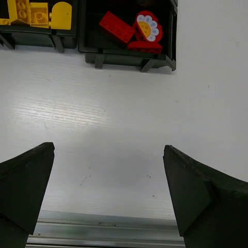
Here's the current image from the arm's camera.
The lateral shift required before the jaws line up with the tray near (126,59) is 1 inch right.
Measured along the approach axis, the fingertips are short of the tray near (126,59) by 9 inches.
